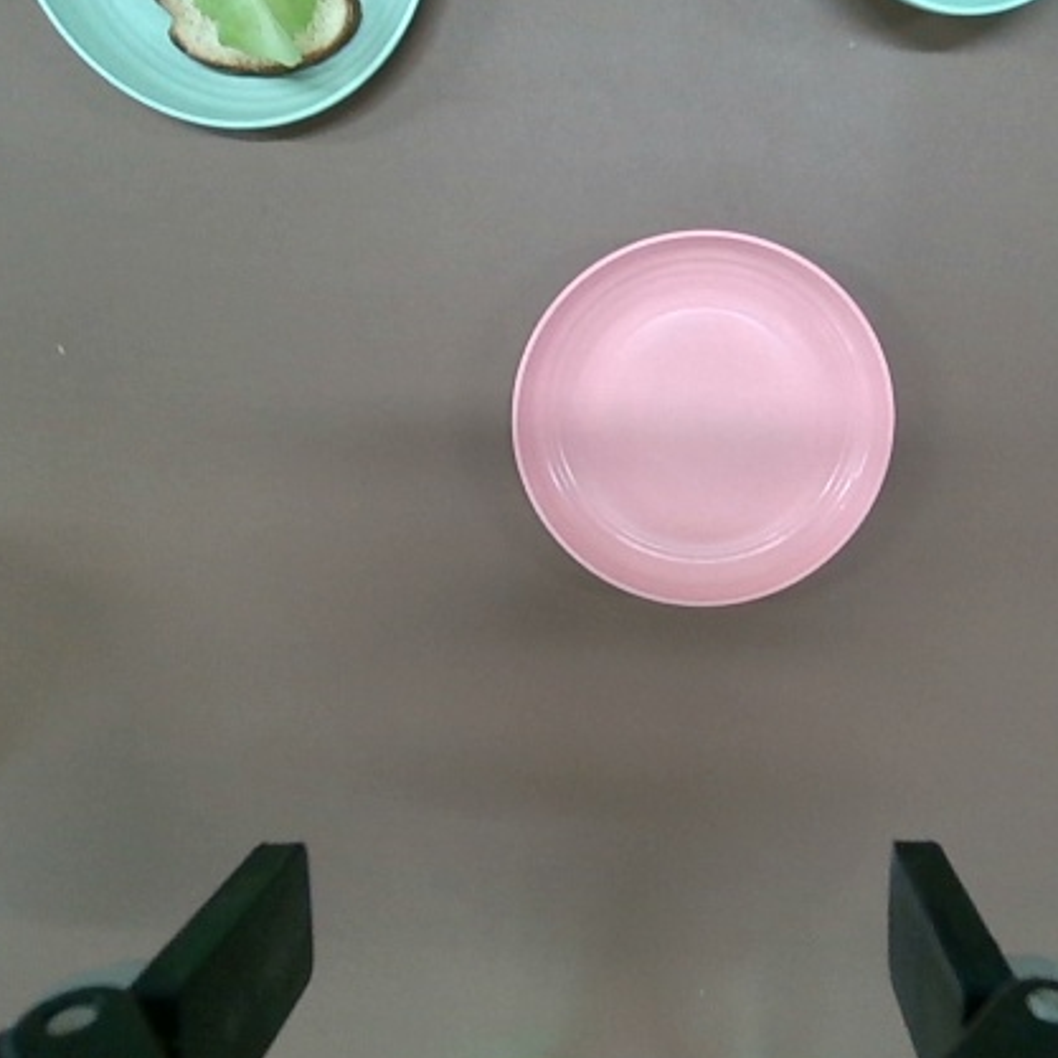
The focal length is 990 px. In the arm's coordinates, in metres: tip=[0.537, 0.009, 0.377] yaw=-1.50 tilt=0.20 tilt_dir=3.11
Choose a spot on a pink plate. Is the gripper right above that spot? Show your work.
Pink plate: pixel (704, 399)
Where the gripper would land: (660, 406)
Gap right in the image ≈ 0.023 m
Gap up in the image ≈ 0.003 m
Image right, in the arm's axes = (cos(yaw), sin(yaw)) = (cos(-1.50), sin(-1.50)) = (0.071, -0.997)
Image up, in the arm's axes = (-sin(yaw), cos(yaw)) = (0.997, 0.071)
Move = gap right × image right + gap up × image up = 0.023 × (0.071, -0.997) + 0.003 × (0.997, 0.071) = (0.005, -0.023) m
New position = tip + move = (0.537, 0.009) + (0.005, -0.023) = (0.542, -0.014) m
Length of the move = √(0.005² + (-0.023)²) = 0.024 m
Lined up (within 0.02 m)? 0.024 ≥ 0.02, so no
